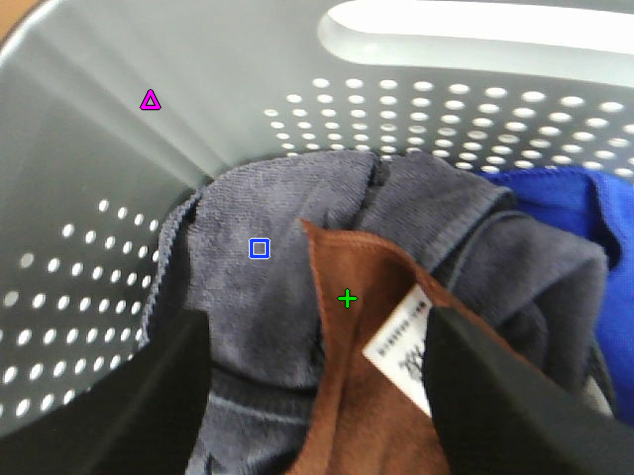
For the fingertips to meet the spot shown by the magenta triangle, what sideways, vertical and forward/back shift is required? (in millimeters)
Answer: 48 mm left, 53 mm up, 48 mm forward.
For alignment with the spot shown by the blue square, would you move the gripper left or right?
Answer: Left.
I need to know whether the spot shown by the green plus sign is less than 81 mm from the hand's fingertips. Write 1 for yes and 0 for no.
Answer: 1
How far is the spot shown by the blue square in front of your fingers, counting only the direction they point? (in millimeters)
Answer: 66 mm.
